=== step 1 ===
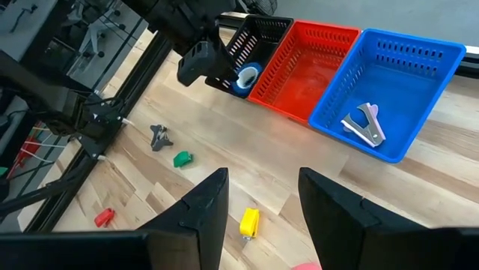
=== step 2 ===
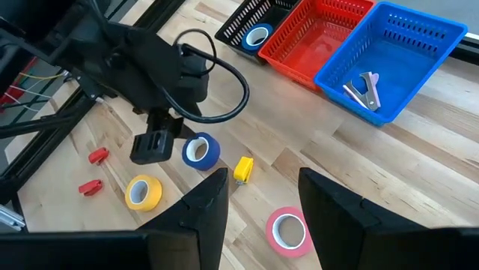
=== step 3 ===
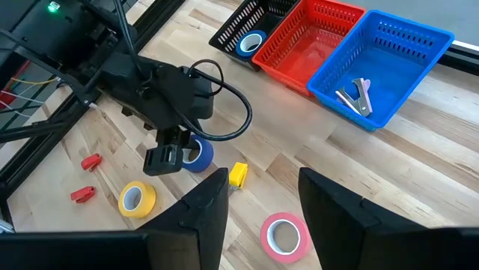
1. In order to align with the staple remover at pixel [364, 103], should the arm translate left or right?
right
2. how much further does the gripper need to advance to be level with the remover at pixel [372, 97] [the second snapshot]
24.0 cm
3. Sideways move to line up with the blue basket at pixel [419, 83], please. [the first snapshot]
right by 22.0 cm
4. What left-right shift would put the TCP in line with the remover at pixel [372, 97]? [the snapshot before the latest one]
right by 16.8 cm
